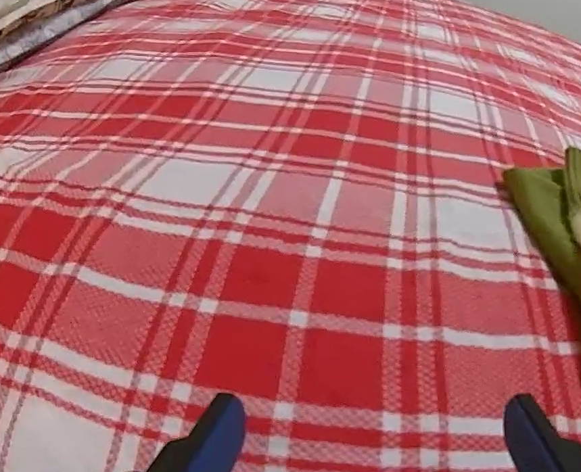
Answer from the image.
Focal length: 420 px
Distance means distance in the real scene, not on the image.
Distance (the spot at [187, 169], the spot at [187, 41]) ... 27.0 centimeters
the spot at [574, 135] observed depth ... 34.9 centimeters
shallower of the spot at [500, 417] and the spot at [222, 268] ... the spot at [500, 417]
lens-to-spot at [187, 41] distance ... 43.1 centimeters
